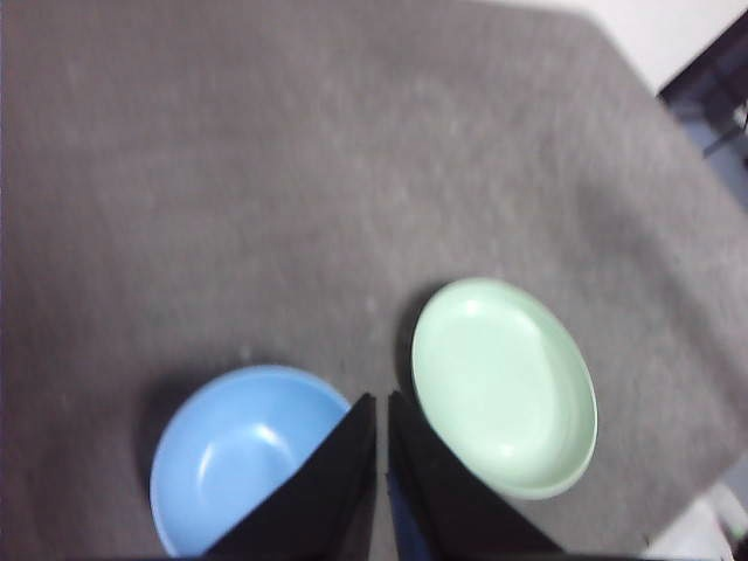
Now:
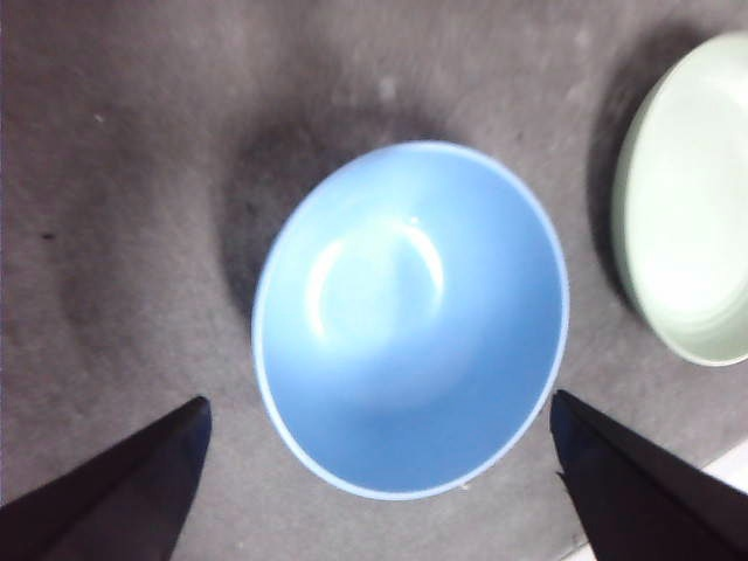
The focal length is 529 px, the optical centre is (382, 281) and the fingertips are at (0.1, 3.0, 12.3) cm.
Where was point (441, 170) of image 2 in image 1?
[278, 390]
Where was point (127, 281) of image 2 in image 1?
[77, 498]
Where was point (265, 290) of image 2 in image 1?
[155, 482]
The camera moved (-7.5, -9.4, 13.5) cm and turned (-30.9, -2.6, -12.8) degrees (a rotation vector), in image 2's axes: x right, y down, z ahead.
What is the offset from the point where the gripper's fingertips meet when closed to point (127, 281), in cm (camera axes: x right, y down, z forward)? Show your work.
Same point in image 1: (77, 498)
Lens distortion: small
Without the rotation = (77, 498) rotated by (30.9, 2.6, 12.8) degrees = (111, 136)
Shift in y = 136 - 281 = -145 px
Pixels from centre = 136 - 281 = -145 px
Depth = (focal length * move down - pixels from centre * move ahead) / shift = (529 * (-9.4) - (-145) * 13.5) / (-145) = (-4972.6 - (-1957.5)) / (-145) = -3015.1 / (-145) = 20.8 cm
Right of the camera = (x - centre x) * depth / focal length = (127 - 382) * 20.8 / 529 = -10.0 cm
Down from the camera = (y - centre y) * depth / focal length = (281 - 281) * 20.8 / 529 = 0.0 cm
Offset = (right, down, depth) - fingertips = (-10.0, 0.0, 20.8) - (0.1, 3.0, 12.3) = (-10.1, -3.0, 8.5) cm
Would closing now pinch that exact spot? no
